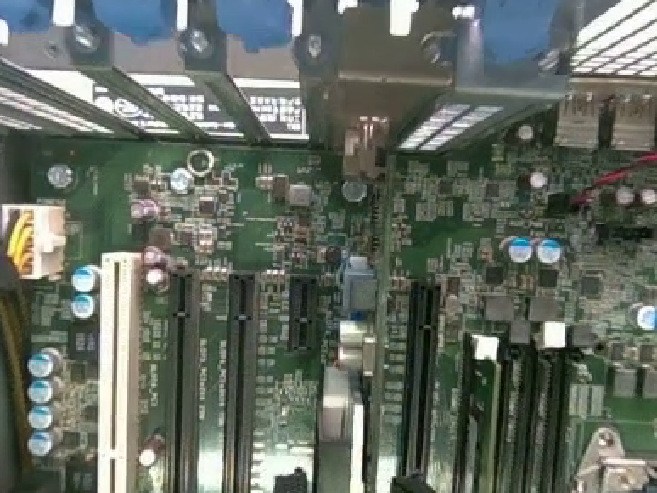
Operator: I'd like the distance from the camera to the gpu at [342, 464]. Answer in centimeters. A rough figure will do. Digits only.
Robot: 15
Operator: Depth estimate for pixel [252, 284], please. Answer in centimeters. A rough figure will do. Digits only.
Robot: 23
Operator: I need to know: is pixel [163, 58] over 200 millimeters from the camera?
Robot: No
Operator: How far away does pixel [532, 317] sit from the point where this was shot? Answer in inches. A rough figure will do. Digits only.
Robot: 9
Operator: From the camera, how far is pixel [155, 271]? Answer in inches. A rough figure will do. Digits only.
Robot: 9
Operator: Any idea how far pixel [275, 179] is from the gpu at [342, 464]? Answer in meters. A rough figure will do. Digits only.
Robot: 0.11
